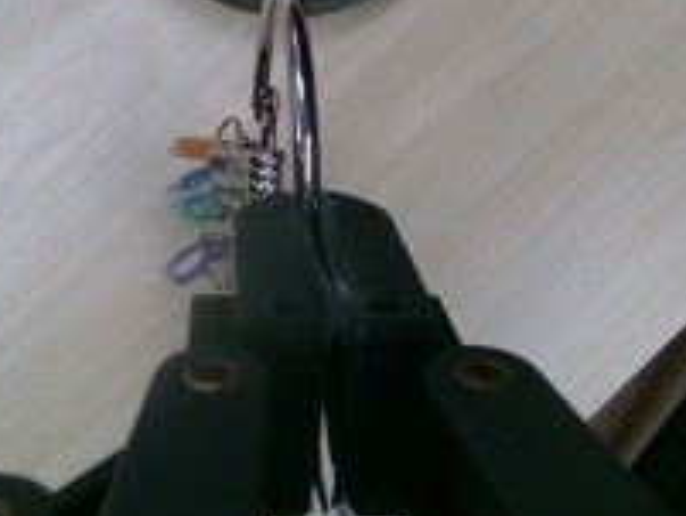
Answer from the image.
### distance camera the spot at (18,138)
10.9 inches

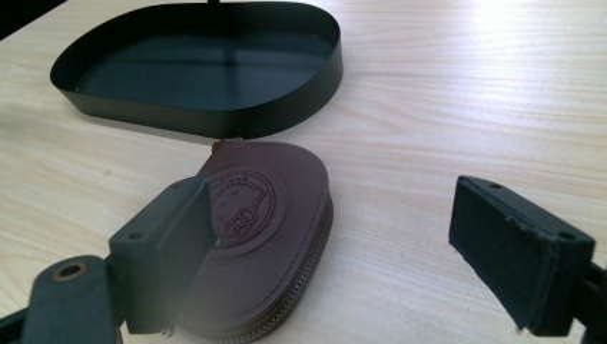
### distance camera the spot at (518,142)
7.5 inches

